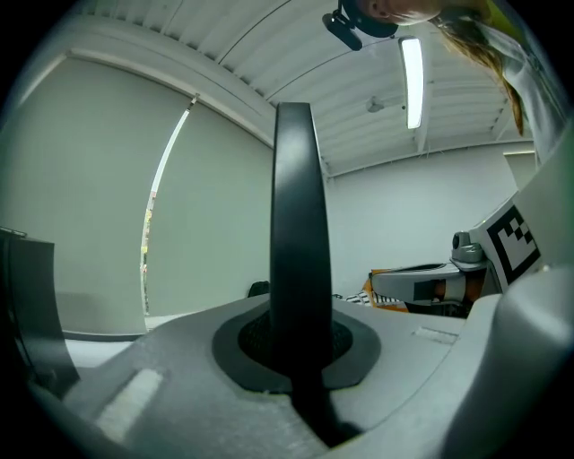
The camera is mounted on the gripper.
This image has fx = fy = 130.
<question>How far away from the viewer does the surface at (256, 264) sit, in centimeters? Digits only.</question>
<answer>138.8</answer>
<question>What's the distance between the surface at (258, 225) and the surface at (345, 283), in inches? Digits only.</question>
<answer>84.7</answer>
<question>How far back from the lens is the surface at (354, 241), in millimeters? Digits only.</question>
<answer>2535</answer>
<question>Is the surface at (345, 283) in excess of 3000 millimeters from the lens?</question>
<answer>No</answer>
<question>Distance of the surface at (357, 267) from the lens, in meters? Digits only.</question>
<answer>2.433</answer>
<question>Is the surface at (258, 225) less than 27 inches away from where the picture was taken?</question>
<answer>No</answer>
